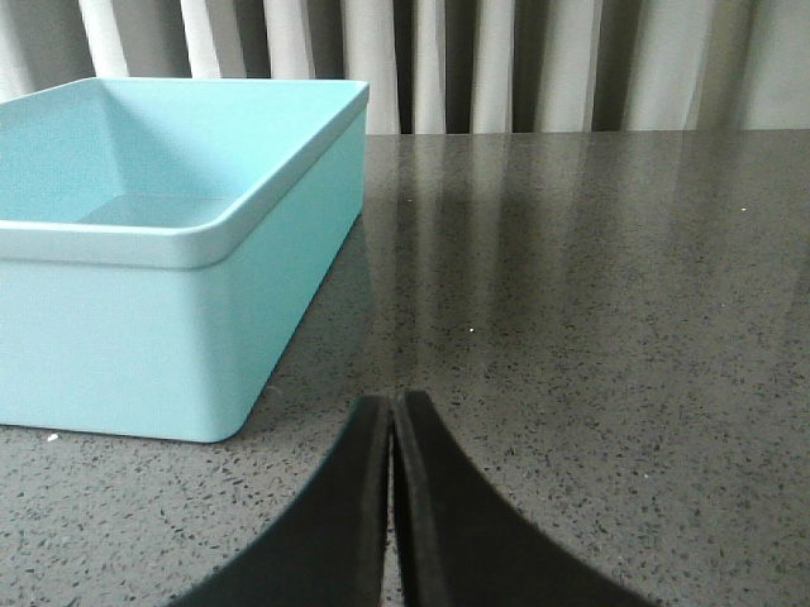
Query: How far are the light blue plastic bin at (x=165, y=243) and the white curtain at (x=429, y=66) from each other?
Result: 0.574 m
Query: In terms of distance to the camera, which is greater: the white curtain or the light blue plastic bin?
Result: The white curtain
